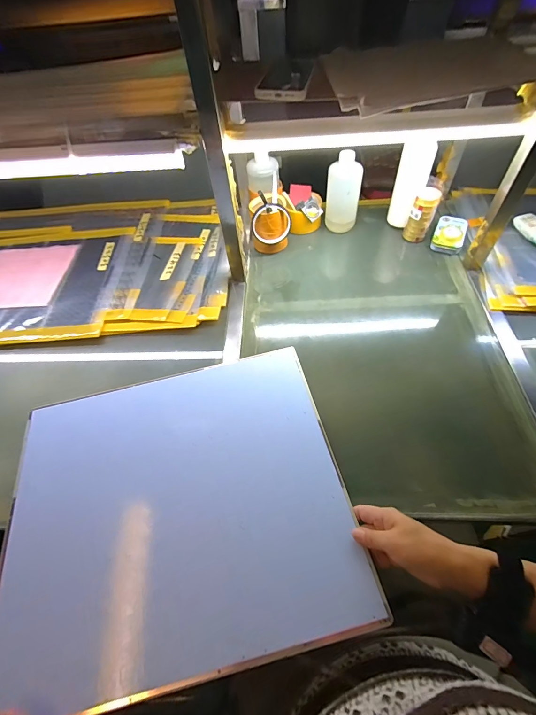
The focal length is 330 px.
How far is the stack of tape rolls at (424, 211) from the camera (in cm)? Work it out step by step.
Endpoints: (432, 186), (411, 242)
True size ~ 13.1 cm
Size in the image = sqrt((432 - 411)**2 + (242 - 186)**2) = 60 px
Distance from the camera = focal length * true size / size in the image = 330 * 13.1 / 60 = 72.0 cm
